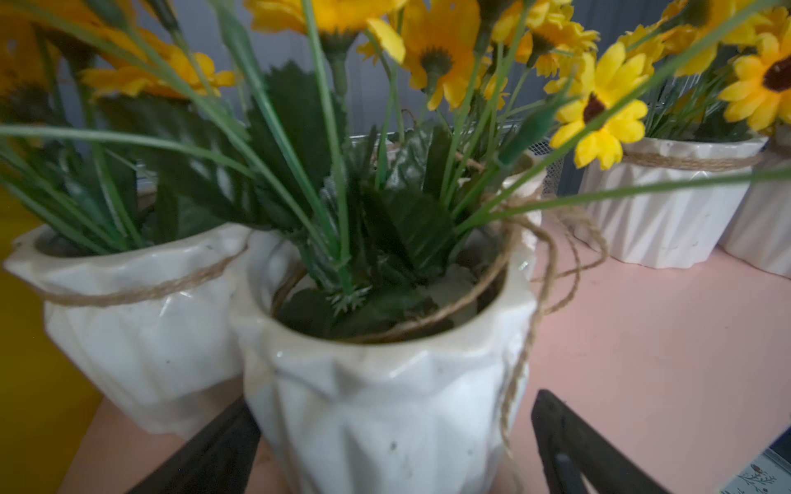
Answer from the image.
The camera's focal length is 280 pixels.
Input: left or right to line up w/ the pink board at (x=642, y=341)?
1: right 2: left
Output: 1
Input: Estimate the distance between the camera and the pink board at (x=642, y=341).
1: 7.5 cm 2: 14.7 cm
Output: 2
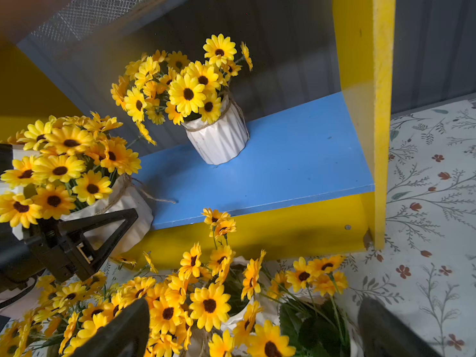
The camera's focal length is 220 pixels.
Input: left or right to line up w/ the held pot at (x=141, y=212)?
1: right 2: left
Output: 2
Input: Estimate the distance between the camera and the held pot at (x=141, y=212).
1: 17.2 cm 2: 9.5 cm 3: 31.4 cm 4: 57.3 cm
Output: 3
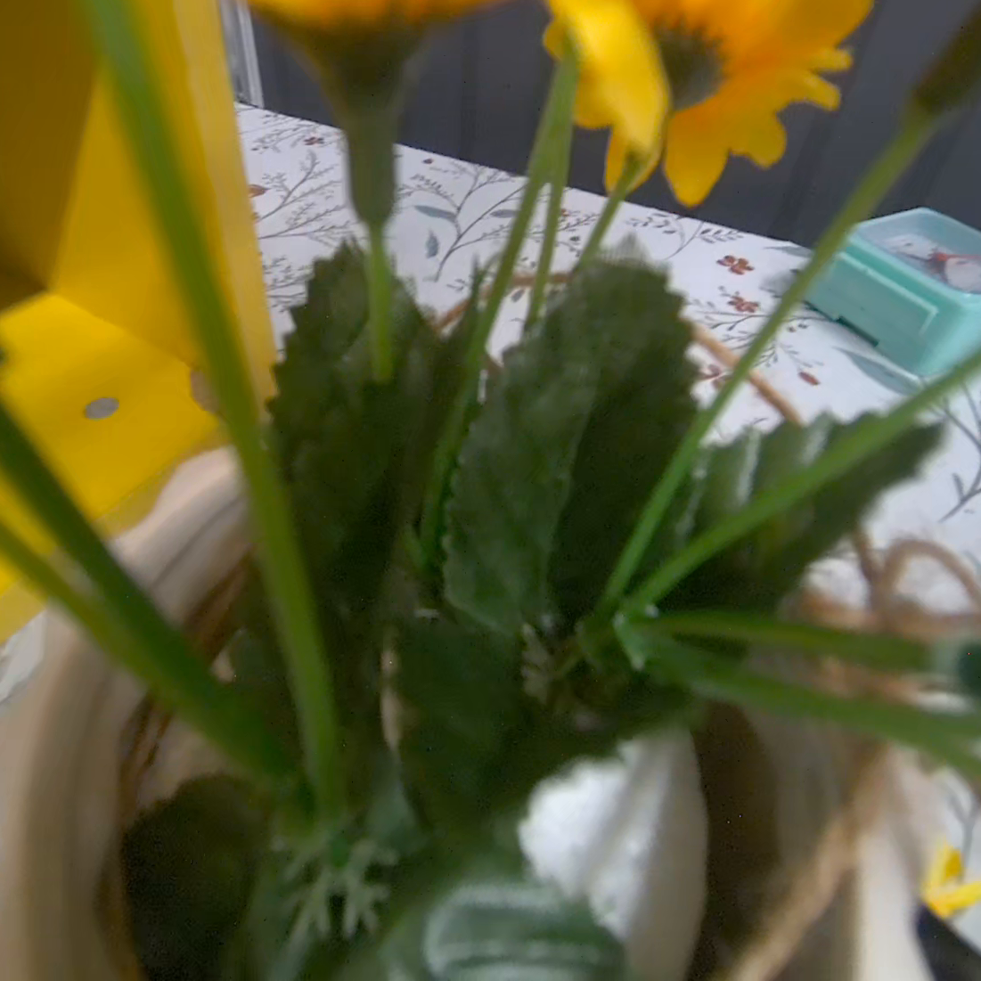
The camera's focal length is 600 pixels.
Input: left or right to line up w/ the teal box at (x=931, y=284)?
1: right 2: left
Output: 1
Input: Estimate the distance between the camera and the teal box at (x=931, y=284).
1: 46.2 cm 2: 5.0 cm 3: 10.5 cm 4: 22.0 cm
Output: 4
